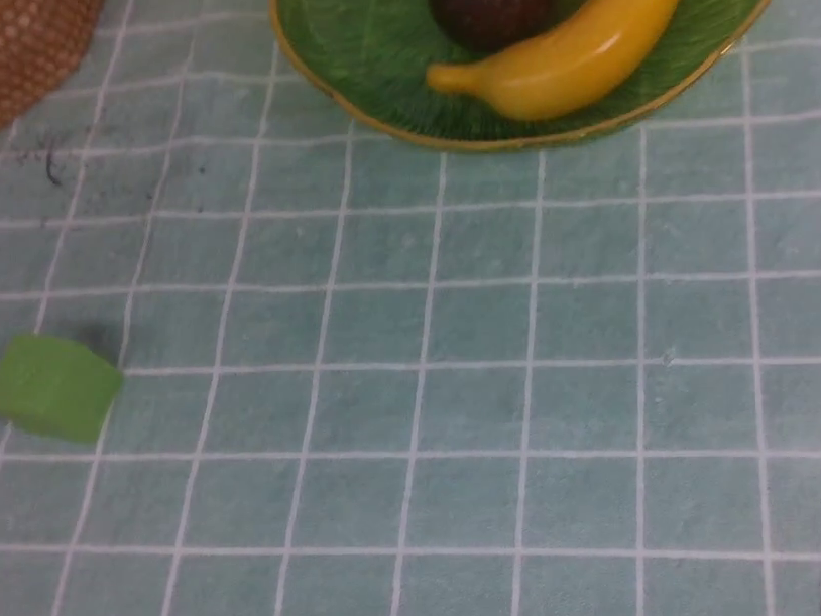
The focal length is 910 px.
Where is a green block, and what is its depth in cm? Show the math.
Pixel: (52, 387)
Opposite edges: (33, 433), (74, 341)
Apparent size = √((74 - 33)² + (433 - 341)²) = 101 px
Real size ≈ 4.6 cm
Depth = focal length · real size / apparent size = 910 · 4.6 / 101 = 41.4 cm
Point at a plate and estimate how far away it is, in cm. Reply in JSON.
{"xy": [351, 69], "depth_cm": 46.3}
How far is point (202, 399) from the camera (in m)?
0.41
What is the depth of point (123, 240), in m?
0.46
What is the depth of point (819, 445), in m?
0.36
